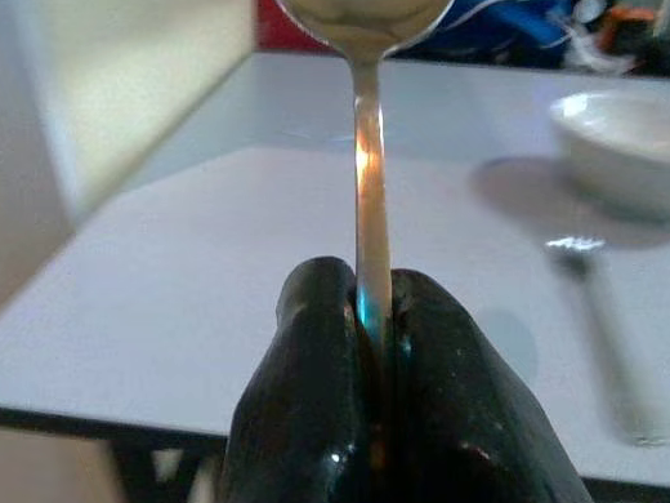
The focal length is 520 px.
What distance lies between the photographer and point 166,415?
0.221m

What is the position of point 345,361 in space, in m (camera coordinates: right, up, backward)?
(0.001, -0.014, -0.065)

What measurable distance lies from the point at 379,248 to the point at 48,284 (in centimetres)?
26.7

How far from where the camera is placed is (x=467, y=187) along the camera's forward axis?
415mm

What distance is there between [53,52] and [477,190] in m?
0.310

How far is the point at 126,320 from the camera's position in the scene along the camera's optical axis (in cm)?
26.9

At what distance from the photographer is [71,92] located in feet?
1.104

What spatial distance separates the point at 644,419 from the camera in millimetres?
230

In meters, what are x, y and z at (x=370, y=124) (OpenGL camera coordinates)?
(0.007, 0.026, -0.108)

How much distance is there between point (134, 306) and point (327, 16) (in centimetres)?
21.2

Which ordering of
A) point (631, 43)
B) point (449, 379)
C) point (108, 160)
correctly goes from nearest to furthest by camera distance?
point (449, 379) < point (108, 160) < point (631, 43)

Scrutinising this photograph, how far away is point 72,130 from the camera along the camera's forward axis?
13.55 inches

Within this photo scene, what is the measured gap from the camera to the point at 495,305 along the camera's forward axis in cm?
29.3

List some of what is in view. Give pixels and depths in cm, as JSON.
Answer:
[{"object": "shiny metal spoon", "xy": [363, 23], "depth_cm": 11.3}, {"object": "metal fork", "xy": [601, 319], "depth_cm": 28.5}]

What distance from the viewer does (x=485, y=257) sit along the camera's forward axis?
33.3 centimetres

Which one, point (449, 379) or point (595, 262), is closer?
point (449, 379)

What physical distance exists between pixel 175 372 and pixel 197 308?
0.046 meters
